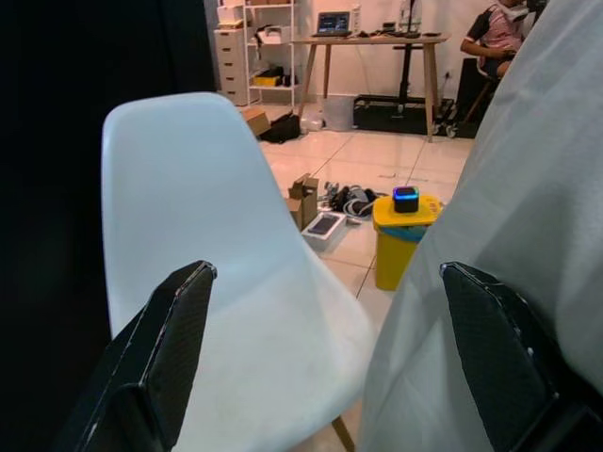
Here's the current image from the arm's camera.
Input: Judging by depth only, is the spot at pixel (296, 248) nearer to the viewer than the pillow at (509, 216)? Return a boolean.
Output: False
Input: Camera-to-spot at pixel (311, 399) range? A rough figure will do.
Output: 566 mm
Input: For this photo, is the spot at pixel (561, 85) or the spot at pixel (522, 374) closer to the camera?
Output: The spot at pixel (522, 374)
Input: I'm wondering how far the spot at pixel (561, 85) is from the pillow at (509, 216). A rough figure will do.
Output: 34 mm
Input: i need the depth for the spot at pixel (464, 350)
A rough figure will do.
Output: 94 mm
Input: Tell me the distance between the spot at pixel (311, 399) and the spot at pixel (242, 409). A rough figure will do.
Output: 100 mm
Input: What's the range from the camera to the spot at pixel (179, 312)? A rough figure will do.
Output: 79 mm
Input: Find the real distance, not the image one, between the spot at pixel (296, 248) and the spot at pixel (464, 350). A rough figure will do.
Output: 695 mm
